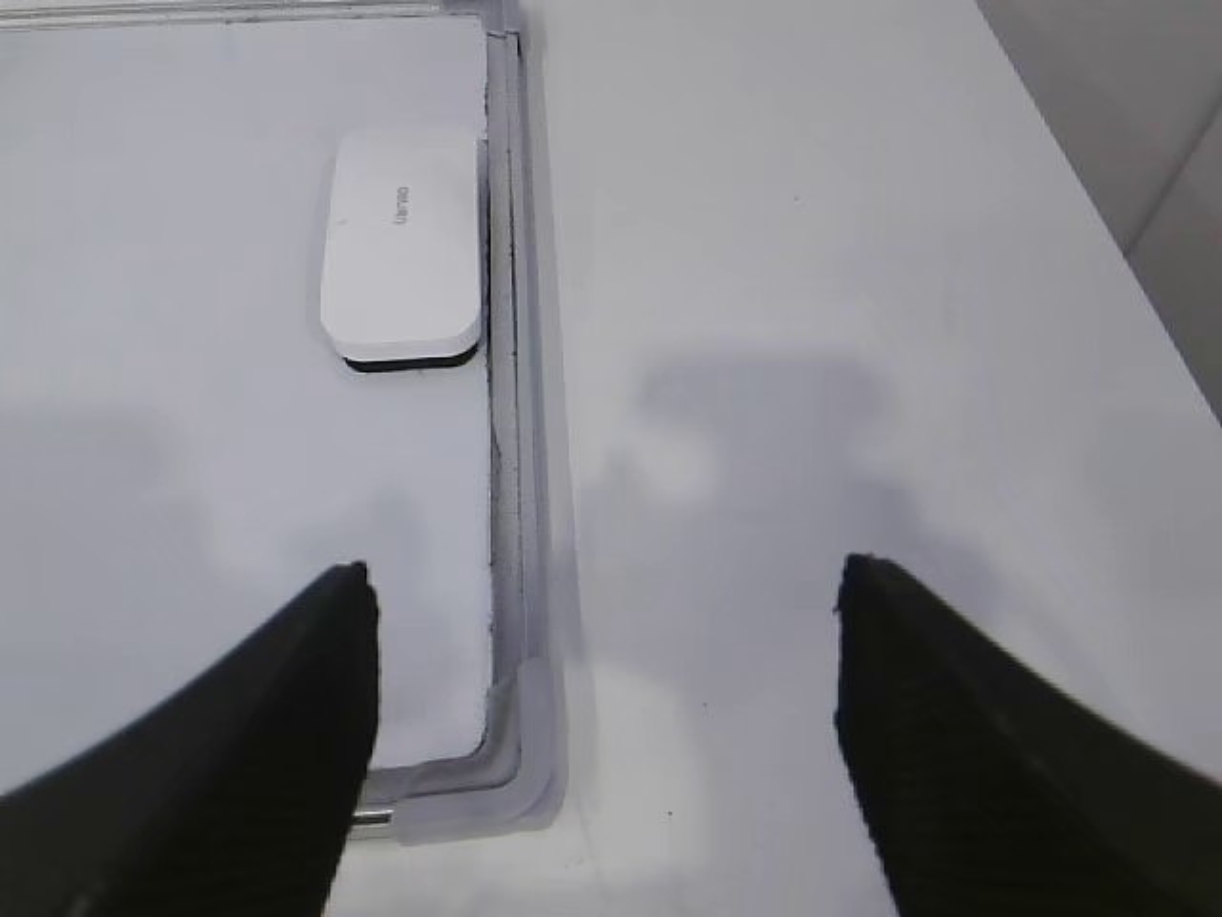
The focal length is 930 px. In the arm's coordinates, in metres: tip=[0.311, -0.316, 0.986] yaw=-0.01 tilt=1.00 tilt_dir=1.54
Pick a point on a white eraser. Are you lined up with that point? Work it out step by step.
White eraser: pixel (401, 262)
Going straight down, the gripper lands at: (581, 843)
Offset right in the image ≈ -0.071 m
Offset up in the image ≈ 0.212 m
Image right, in the arm's axes = (cos(yaw), sin(yaw)) = (cos(-0.01), sin(-0.01)) = (1.000, -0.010)
Image up, in the arm's axes = (-sin(yaw), cos(yaw)) = (0.010, 1.000)
Move = offset right × image right + offset up × image up = -0.071 × (1.000, -0.010) + 0.212 × (0.010, 1.000) = (-0.069, 0.213) m
New position = tip + move = (0.311, -0.316) + (-0.069, 0.213) = (0.242, -0.103) m
Length of the move = √((-0.069)² + 0.213²) = 0.224 m
Lined up (within 0.02 m)? 0.224 ≥ 0.02, so no
